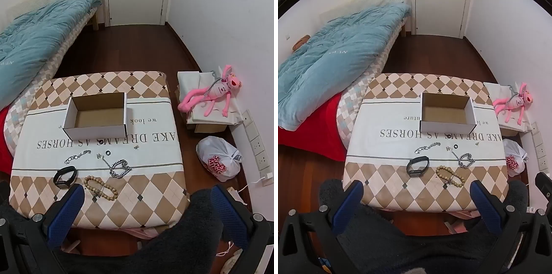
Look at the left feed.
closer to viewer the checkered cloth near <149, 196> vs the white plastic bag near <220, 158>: the checkered cloth
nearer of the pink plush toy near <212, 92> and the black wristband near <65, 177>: the black wristband
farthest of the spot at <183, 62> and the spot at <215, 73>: the spot at <183, 62>
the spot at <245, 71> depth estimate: 640 millimetres
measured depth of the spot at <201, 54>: 1125 millimetres
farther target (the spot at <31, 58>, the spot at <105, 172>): the spot at <31, 58>
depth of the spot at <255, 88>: 591 millimetres
